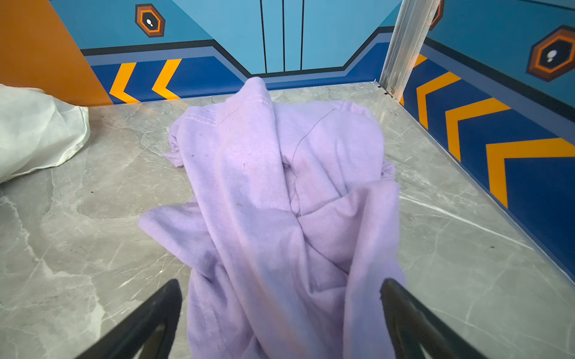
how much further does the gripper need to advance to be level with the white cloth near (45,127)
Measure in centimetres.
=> 20.1 cm
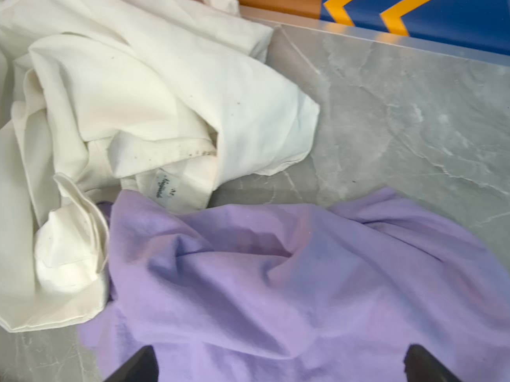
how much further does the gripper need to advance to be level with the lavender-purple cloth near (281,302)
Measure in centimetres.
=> 9.0 cm
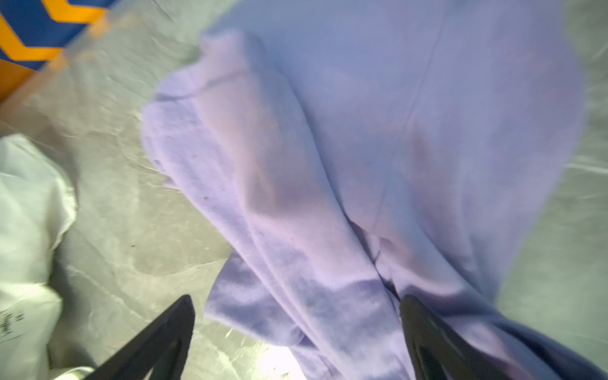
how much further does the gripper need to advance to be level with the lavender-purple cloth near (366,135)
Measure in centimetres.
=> 8.6 cm
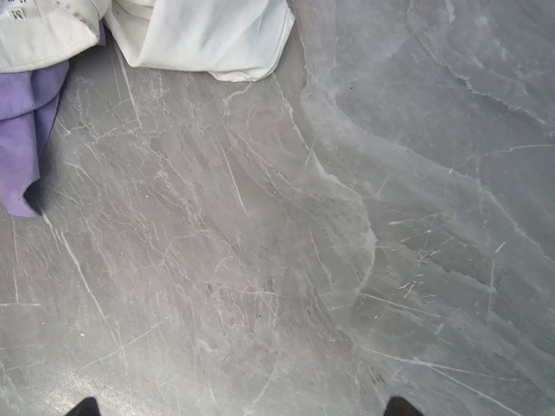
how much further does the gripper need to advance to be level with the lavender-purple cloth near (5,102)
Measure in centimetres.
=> 22.0 cm
